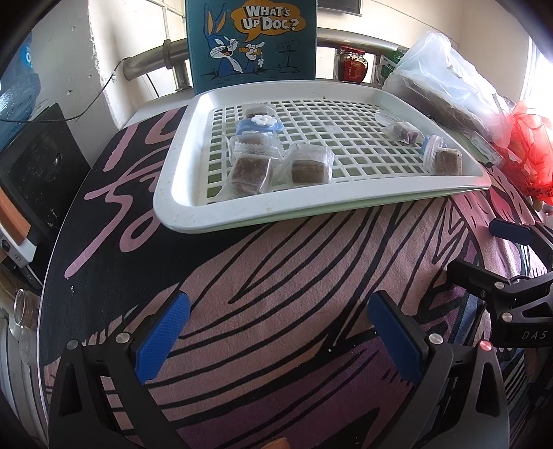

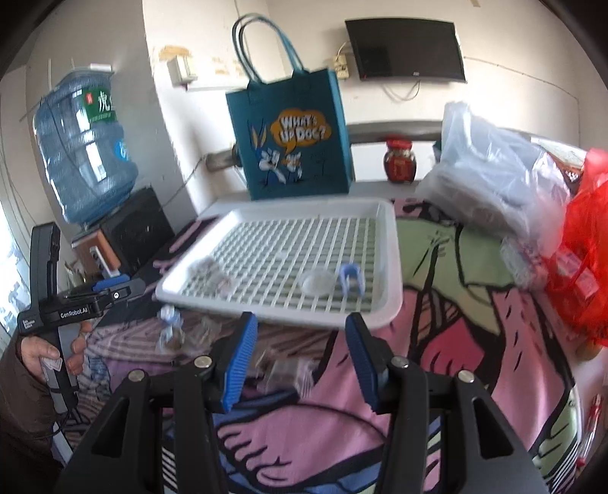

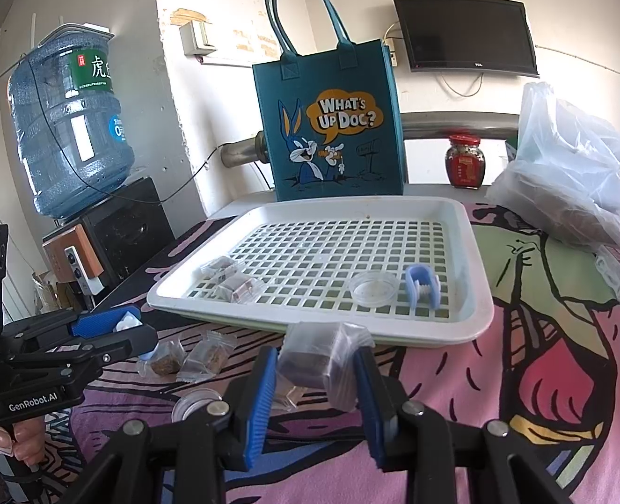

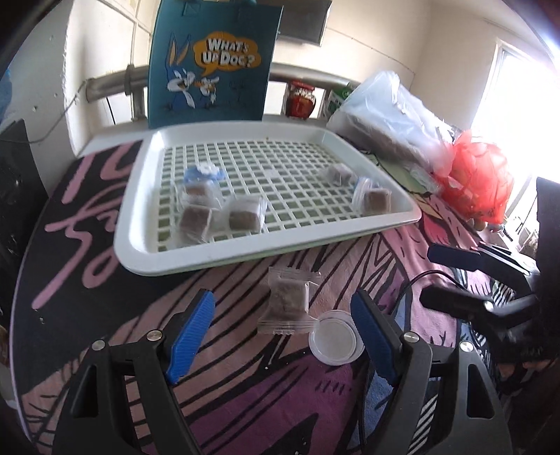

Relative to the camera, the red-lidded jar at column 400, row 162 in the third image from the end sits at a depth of 0.472m.
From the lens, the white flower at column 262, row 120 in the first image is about 0.168m away.
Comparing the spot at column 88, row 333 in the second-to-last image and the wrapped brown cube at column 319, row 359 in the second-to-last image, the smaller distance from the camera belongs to the wrapped brown cube at column 319, row 359 in the second-to-last image.
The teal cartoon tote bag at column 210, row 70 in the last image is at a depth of 0.322m.
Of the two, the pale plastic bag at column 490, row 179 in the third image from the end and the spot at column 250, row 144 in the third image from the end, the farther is the spot at column 250, row 144 in the third image from the end.
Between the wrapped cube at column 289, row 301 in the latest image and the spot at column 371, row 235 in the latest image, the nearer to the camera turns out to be the wrapped cube at column 289, row 301 in the latest image.
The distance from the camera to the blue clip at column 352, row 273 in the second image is 0.247m.
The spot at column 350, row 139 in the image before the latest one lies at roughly 0.496m from the camera.
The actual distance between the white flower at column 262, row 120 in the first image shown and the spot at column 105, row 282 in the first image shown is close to 0.183m.
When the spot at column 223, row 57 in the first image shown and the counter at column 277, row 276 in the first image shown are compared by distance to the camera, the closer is the counter at column 277, row 276 in the first image shown.
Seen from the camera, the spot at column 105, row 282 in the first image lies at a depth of 0.114m.
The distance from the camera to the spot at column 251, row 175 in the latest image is 0.243m.
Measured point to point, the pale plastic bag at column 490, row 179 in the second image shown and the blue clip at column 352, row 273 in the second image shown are 0.298m apart.
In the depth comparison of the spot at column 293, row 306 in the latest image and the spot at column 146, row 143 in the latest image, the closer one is the spot at column 293, row 306 in the latest image.
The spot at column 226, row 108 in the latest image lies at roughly 0.391m from the camera.
